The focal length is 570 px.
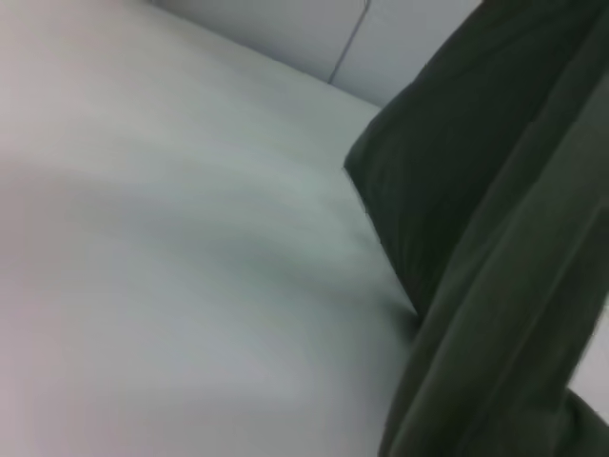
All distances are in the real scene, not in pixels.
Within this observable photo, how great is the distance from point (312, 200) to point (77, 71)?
0.595 ft

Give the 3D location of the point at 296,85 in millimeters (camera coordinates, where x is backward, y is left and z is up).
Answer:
(-621, 15, 156)

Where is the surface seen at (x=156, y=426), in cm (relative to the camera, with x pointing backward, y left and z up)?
(-19.7, 5.2, -6.6)

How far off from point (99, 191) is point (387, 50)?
477 millimetres

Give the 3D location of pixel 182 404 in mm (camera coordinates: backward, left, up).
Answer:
(-209, 46, -63)

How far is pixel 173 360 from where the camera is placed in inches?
8.85

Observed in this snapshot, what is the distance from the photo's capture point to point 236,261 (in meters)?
0.300

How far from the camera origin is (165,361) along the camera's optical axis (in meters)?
0.222

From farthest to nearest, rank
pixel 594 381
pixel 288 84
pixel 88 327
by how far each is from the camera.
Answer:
pixel 288 84
pixel 594 381
pixel 88 327

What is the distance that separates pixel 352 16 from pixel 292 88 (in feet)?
0.406

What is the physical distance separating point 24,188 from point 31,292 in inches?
2.79

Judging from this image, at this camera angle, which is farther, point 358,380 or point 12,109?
point 12,109

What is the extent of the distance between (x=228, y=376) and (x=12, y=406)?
78 mm

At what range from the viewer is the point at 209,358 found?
234 mm

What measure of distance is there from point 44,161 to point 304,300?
149 millimetres

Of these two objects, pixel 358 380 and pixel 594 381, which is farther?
pixel 594 381

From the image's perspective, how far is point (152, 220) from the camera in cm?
29.6

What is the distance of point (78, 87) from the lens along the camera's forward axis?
1.236 feet

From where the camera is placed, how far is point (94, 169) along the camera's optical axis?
1.011ft

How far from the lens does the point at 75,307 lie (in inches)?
8.82

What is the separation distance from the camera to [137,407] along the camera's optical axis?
0.199 meters

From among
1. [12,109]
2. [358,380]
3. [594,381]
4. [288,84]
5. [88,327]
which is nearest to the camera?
[88,327]

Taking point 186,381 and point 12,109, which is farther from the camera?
point 12,109
